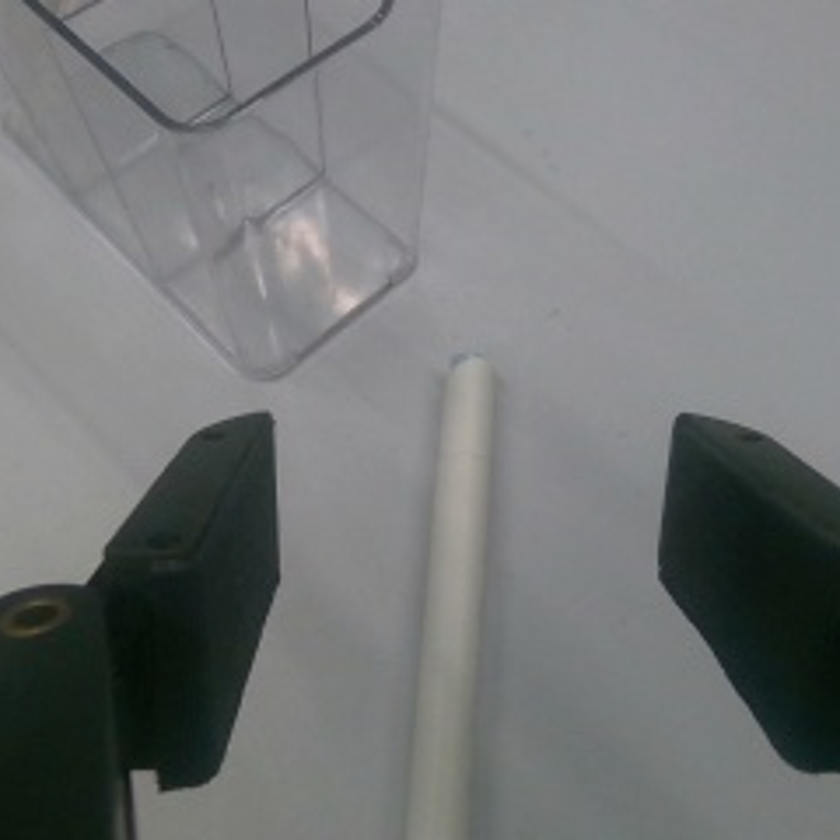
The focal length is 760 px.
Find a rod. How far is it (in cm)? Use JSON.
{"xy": [449, 593], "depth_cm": 16.9}
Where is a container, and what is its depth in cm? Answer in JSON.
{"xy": [225, 159], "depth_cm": 12.5}
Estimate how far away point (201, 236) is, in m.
0.146
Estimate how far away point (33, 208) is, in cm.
21.8
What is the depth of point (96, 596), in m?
0.066
